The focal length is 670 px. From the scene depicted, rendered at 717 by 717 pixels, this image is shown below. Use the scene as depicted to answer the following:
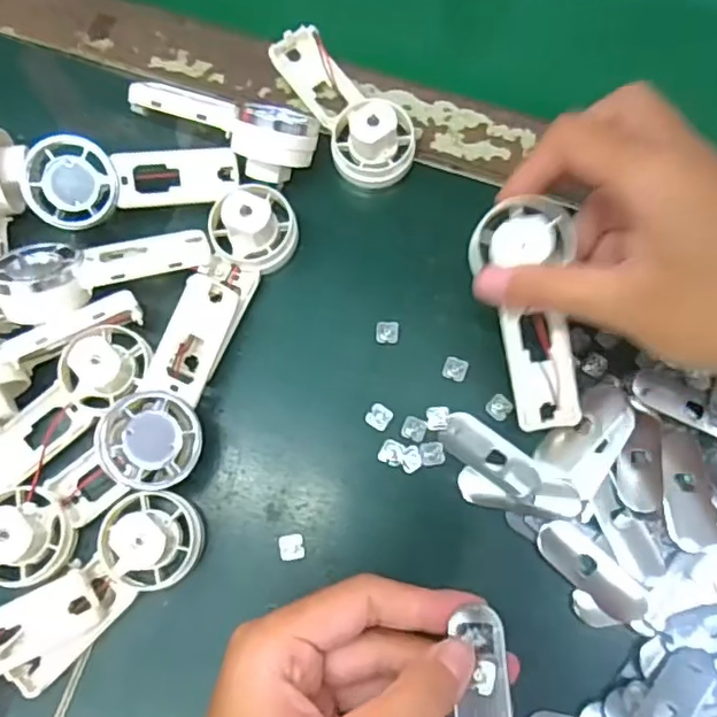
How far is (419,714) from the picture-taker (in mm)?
201

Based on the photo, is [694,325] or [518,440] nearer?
[694,325]

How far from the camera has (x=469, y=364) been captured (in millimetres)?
302

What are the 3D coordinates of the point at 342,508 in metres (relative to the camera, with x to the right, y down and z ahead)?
(-0.007, 0.065, 0.290)

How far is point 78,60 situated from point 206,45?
0.216ft

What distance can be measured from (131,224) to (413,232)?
0.451 ft

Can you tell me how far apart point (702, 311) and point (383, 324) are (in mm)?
135

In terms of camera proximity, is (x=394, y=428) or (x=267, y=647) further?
(x=394, y=428)

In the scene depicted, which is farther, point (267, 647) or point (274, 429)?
point (274, 429)

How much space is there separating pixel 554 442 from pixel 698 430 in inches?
2.46

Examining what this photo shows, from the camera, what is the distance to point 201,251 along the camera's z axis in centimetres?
30.4

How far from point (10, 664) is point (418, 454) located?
0.183 m

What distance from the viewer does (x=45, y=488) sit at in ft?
0.909

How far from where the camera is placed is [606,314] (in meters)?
0.242

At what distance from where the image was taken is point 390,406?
0.981ft

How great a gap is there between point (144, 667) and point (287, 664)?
0.325ft

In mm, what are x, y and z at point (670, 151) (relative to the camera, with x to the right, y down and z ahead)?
(103, -68, 219)

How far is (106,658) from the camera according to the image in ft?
0.911

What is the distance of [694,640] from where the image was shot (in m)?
0.267

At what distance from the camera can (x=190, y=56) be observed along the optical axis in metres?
0.346

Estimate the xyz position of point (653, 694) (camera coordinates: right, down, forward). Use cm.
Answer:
(11.7, 13.4, 26.5)
